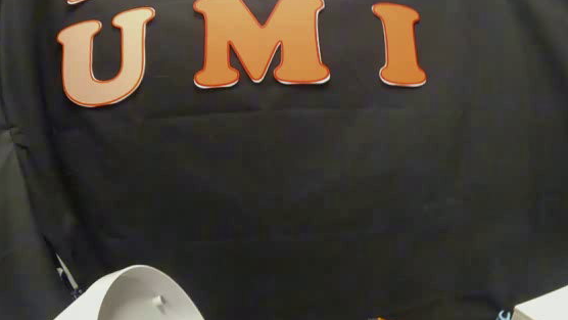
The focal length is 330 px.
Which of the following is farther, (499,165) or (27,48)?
(499,165)

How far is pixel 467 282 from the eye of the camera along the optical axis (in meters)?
1.064

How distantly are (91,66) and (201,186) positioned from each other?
0.563 m

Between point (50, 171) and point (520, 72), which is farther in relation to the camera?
point (520, 72)

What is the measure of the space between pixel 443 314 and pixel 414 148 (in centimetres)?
75.7

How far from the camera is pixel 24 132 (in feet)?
2.779

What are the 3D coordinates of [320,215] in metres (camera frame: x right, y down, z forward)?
(0.110, 0.190, 0.995)

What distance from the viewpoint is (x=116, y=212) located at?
94.9 centimetres

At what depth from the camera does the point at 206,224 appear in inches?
38.30

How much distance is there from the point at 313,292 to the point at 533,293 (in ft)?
3.273

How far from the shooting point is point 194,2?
35.81 inches

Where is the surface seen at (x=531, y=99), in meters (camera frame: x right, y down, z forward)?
(1.010, -0.322, 1.085)

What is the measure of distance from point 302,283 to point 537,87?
1.289 meters

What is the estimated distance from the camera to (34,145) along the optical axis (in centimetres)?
87.9

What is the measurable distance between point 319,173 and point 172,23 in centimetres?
69.3

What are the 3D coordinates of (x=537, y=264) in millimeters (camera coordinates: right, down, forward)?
(1066, 458, 1035)

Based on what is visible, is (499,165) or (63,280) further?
(499,165)

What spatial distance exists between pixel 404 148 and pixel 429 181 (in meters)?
0.157

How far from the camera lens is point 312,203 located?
3.248 ft

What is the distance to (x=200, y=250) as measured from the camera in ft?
3.216

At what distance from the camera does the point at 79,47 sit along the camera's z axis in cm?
86.9
